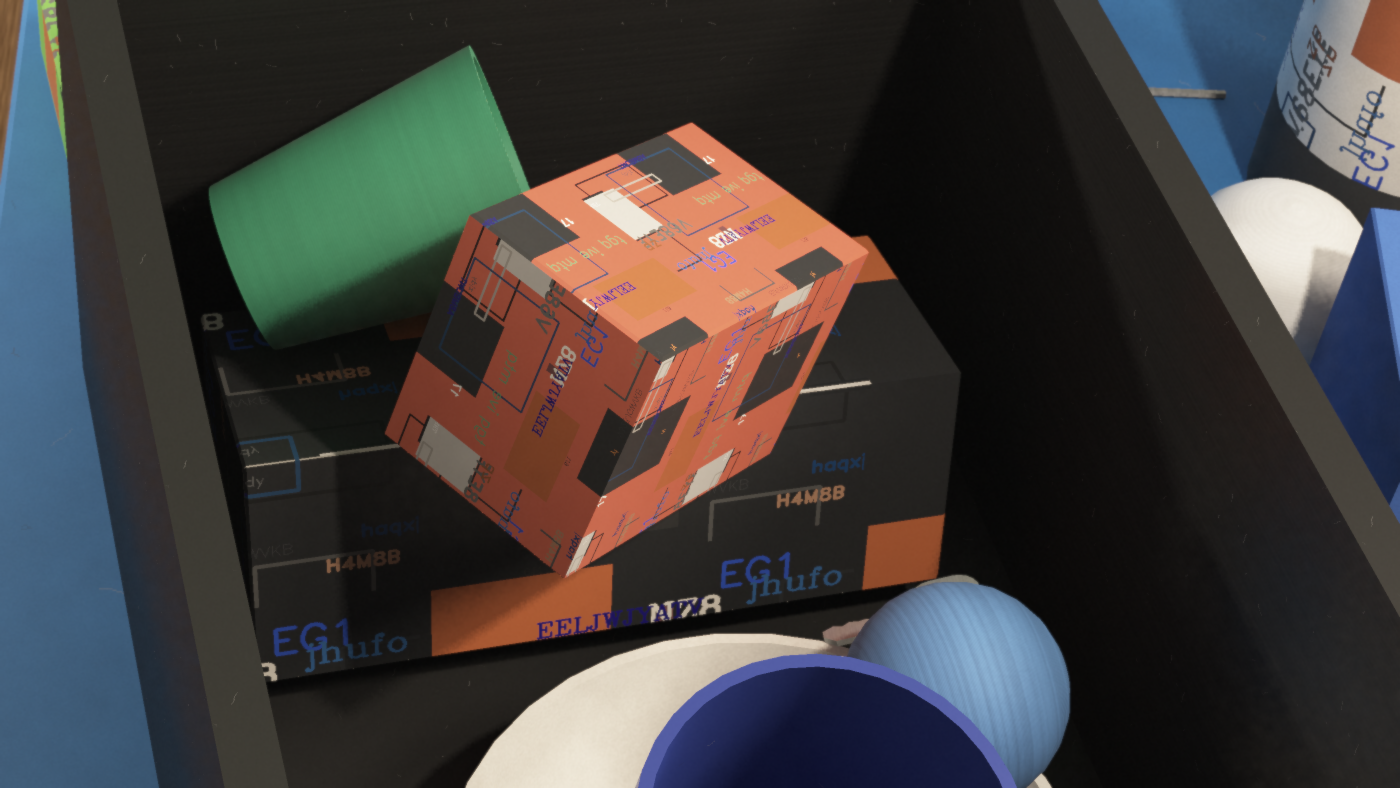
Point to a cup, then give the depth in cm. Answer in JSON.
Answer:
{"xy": [367, 206], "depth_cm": 69.9}

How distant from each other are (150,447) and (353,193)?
0.122 metres

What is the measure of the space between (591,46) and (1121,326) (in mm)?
172

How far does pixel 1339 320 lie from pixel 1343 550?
0.212 meters

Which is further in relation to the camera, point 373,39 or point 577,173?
point 373,39

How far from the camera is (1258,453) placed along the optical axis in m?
0.642

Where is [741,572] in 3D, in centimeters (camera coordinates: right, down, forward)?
(1.1, 4.9, 75.7)

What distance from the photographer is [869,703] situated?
23.13 inches

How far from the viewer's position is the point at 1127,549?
721 millimetres

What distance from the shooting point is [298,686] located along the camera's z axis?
0.750 metres

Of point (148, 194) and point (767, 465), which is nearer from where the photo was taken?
point (148, 194)

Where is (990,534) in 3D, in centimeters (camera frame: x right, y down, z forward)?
(8.5, 4.1, 81.4)

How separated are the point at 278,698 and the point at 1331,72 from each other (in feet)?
1.259

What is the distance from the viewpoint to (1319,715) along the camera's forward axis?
62.9 centimetres

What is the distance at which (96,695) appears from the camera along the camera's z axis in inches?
29.32

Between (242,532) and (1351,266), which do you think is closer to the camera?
(242,532)

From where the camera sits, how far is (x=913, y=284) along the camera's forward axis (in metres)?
0.850

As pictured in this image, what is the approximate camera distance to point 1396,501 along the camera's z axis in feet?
2.416
